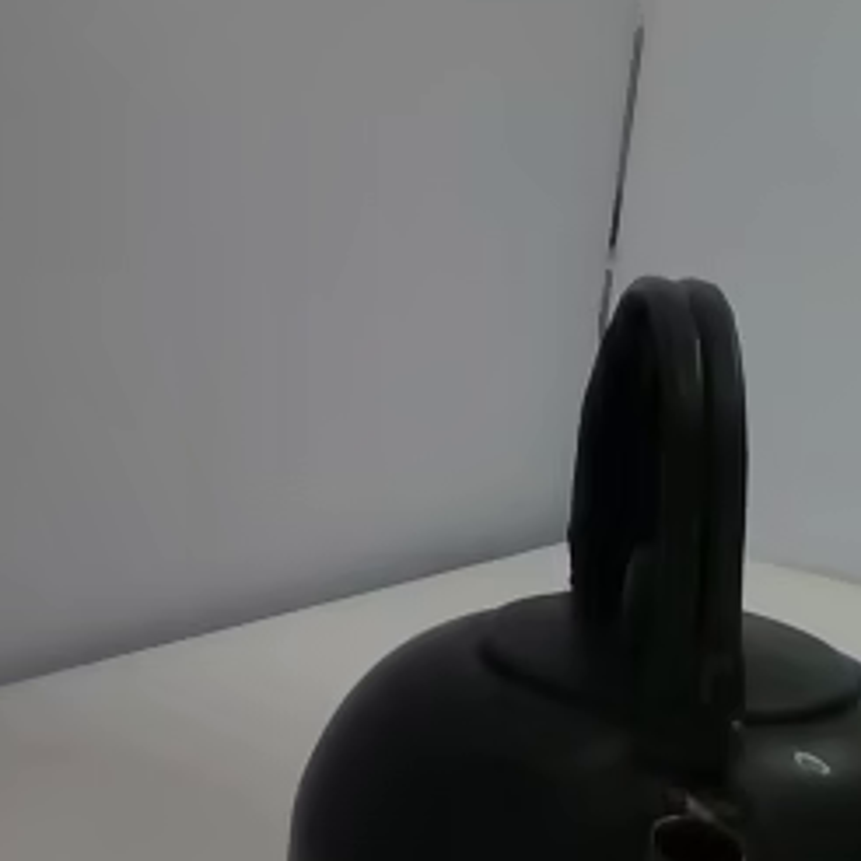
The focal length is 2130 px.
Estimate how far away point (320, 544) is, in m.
0.74
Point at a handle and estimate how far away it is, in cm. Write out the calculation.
Position in the image: (663, 414)
Opposite edges: (650, 756), (664, 280)
Size in pixels = sqrt((664 - 650)^2 + (756 - 280)^2) = 476 px
True size: about 8.4 cm
Depth = focal length * true size / size in pixels = 2130 * 8.4 / 476 = 37.6 cm
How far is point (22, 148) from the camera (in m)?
0.58
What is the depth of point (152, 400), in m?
0.65
